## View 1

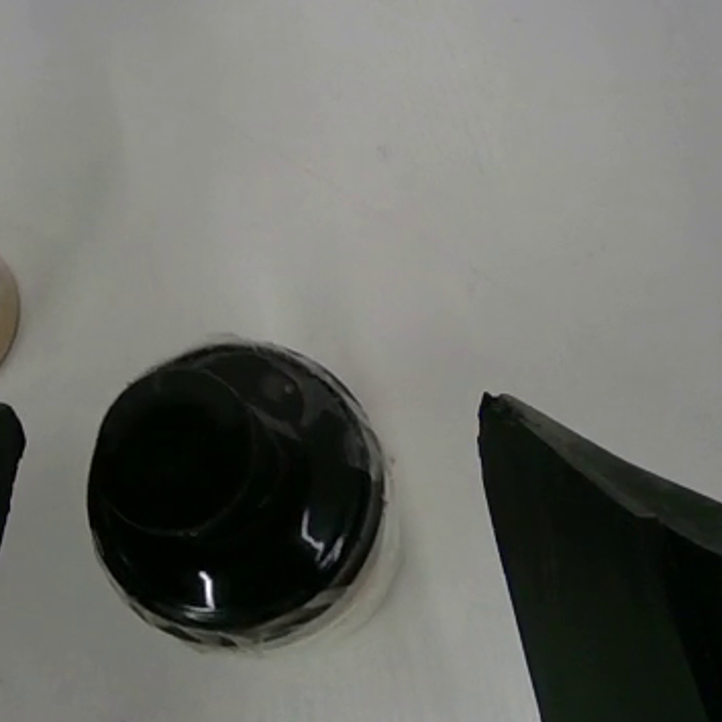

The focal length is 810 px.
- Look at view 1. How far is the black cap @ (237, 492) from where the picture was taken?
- ~4.6 inches
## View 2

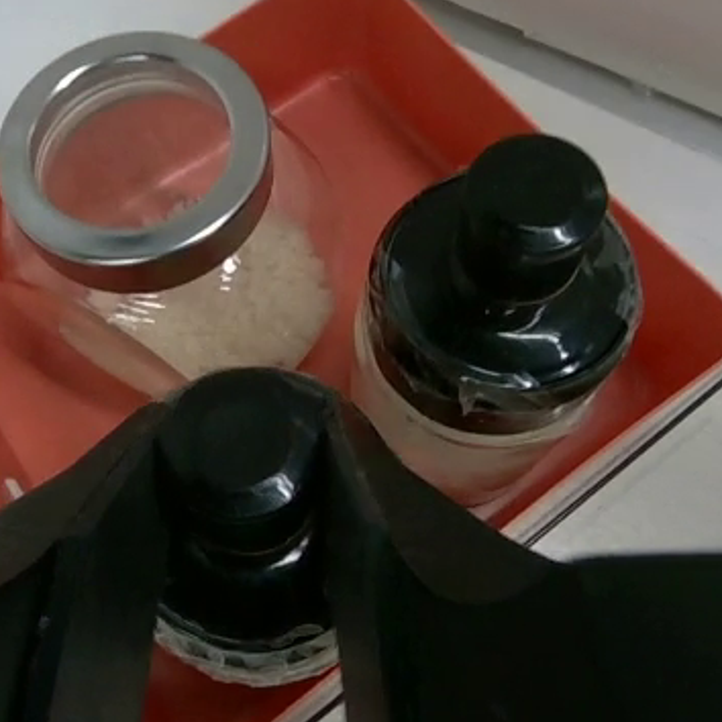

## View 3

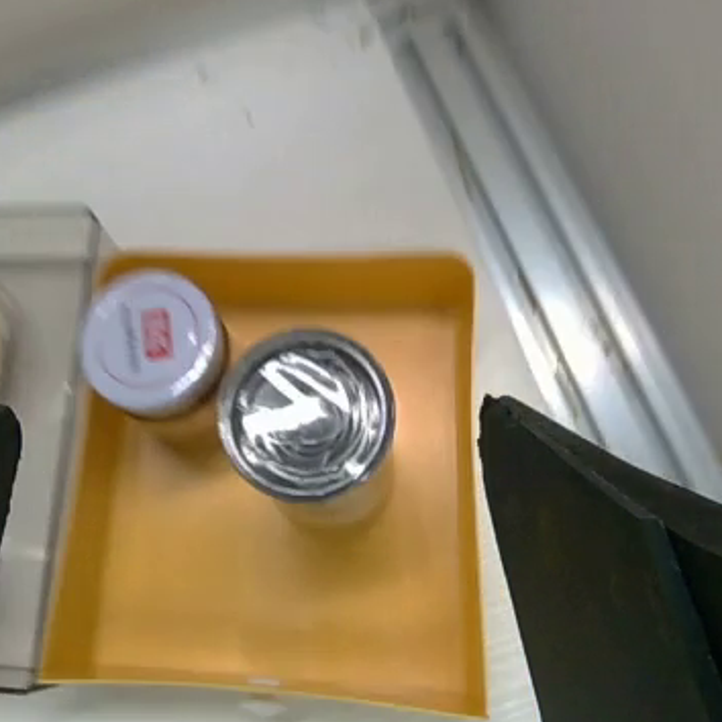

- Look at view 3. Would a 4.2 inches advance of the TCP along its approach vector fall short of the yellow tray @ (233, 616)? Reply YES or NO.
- NO
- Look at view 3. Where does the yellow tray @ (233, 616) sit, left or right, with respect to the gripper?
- left
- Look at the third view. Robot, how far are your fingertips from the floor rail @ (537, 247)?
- ~12.9 inches
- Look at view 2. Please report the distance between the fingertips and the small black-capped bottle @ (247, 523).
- ~1.3 inches
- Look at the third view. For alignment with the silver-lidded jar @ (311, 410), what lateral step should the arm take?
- right: 0.7 inches
